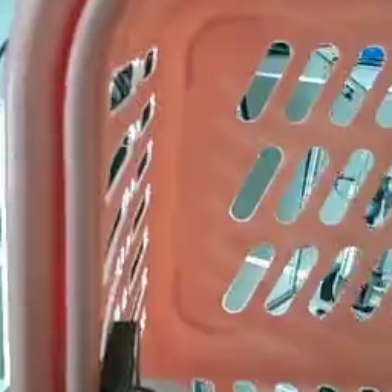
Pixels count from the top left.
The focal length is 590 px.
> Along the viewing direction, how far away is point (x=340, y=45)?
Roughly 228 millimeters from the viewpoint.
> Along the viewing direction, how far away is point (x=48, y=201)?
Roughly 93 millimeters from the viewpoint.
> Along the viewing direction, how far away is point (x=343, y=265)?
Roughly 255 millimeters from the viewpoint.
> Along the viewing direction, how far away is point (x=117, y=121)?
Roughly 136 millimeters from the viewpoint.
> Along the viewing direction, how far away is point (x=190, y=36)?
Roughly 219 millimeters from the viewpoint.
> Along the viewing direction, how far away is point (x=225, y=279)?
Roughly 252 millimeters from the viewpoint.
